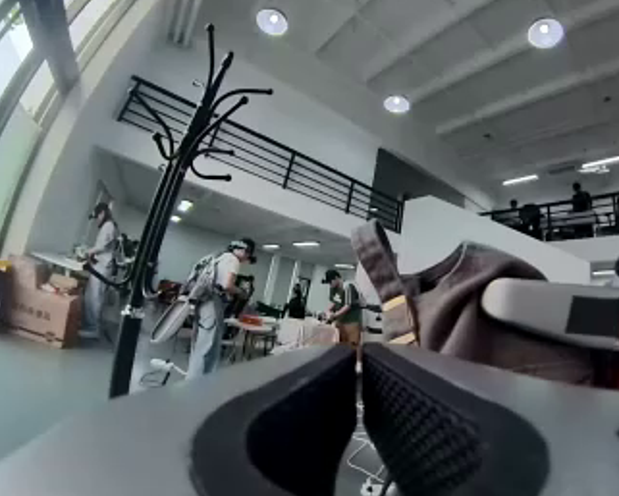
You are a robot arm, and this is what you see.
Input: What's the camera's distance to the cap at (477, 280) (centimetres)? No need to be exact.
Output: 15 centimetres from the camera.
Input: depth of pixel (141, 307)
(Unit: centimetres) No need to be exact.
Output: It's roughly 68 centimetres from the lens.
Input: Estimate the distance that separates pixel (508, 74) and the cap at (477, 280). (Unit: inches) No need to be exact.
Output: Roughly 247 inches.
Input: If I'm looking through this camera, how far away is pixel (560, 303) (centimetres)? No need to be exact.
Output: Looks like 12 centimetres.
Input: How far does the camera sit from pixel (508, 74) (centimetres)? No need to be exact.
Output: About 411 centimetres.
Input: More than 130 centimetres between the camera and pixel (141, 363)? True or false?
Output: true
